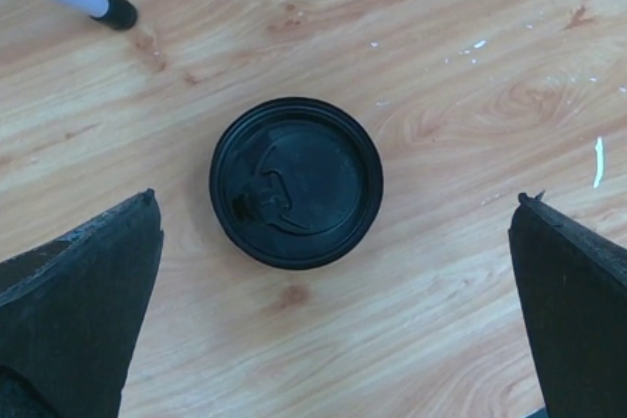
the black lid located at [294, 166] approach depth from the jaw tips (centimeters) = 12.0
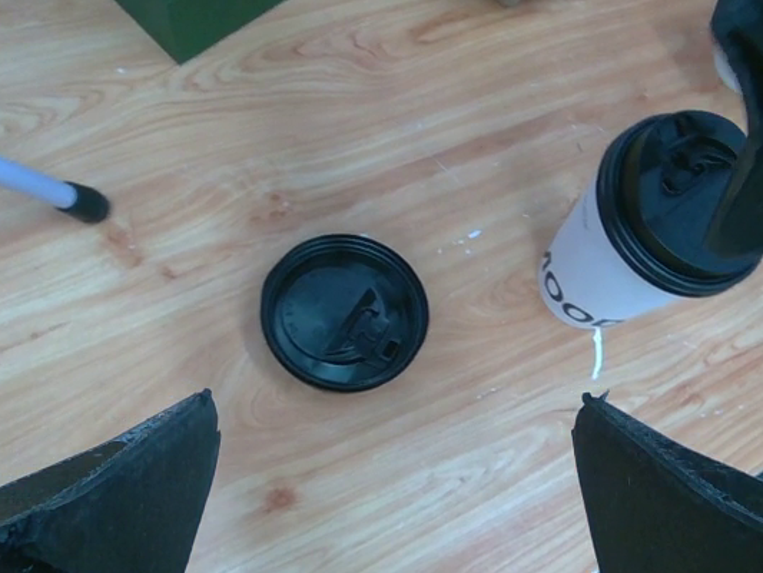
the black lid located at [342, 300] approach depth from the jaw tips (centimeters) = 15.7
